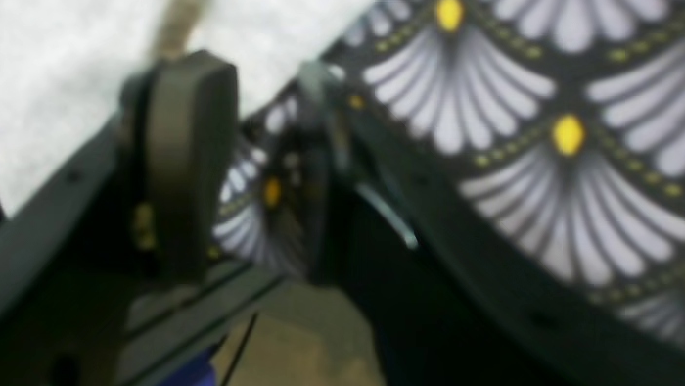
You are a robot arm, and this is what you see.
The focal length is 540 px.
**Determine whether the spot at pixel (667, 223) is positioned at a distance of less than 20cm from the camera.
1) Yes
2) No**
1

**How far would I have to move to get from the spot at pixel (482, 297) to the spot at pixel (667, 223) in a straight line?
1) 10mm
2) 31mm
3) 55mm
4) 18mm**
3

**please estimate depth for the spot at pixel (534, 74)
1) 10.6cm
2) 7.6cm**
1

